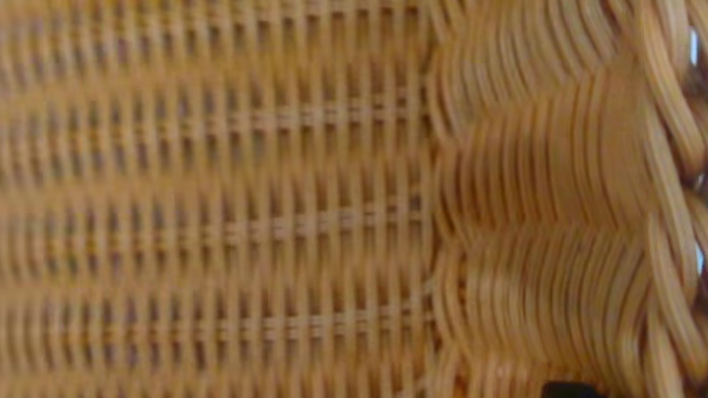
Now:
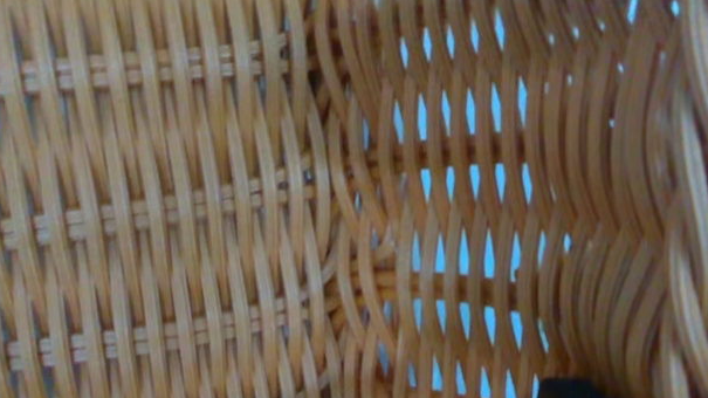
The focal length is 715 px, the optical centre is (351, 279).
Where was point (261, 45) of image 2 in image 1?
out of view
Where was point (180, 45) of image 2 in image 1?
out of view
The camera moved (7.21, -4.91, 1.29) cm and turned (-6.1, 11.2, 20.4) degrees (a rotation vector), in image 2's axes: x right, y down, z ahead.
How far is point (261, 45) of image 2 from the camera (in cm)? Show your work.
Same point in image 1: out of view, so can't triangulate
Estimated depth ≈ 16.9 cm
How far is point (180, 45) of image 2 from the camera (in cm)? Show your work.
Same point in image 1: out of view, so can't triangulate
Estimated depth ≈ 16.5 cm
